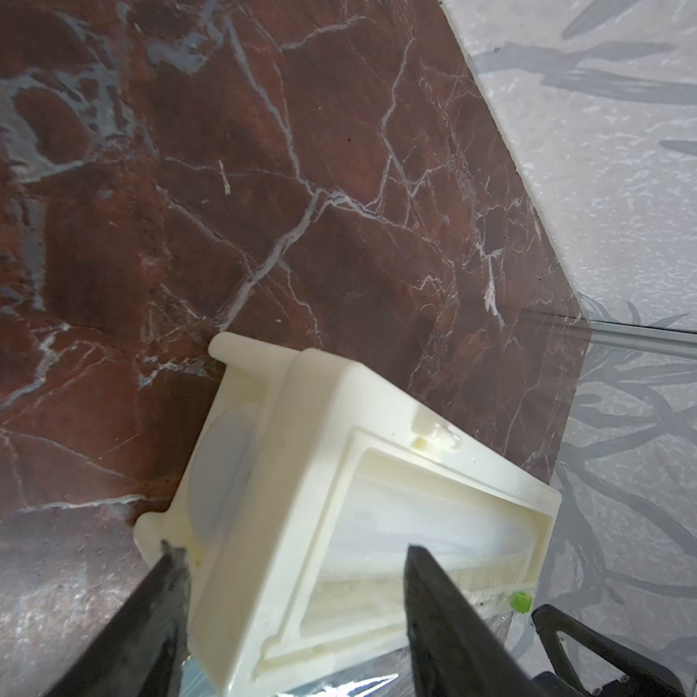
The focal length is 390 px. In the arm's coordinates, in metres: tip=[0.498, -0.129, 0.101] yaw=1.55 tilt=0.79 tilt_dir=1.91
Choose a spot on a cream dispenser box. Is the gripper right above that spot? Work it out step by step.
Cream dispenser box: at (302, 458)
Going straight down, the gripper lands at: (267, 544)
Error right in the image ≈ 0.012 m
Error up in the image ≈ 0.019 m
Image right, in the arm's axes = (cos(yaw), sin(yaw)) = (cos(1.55), sin(1.55)) = (0.021, 1.000)
Image up, in the arm's axes = (-sin(yaw), cos(yaw)) = (-1.000, 0.021)
Move = error right · image right + error up · image up = 0.012 · (0.021, 1.000) + 0.019 · (-1.000, 0.021) = (-0.019, 0.012) m
New position = tip + move = (0.498, -0.129) + (-0.019, 0.012) = (0.479, -0.117) m
Length of the move = √((-0.019)² + 0.012²) = 0.022 m
Lined up (within 0.02 m)? 0.022 ≥ 0.02, so no
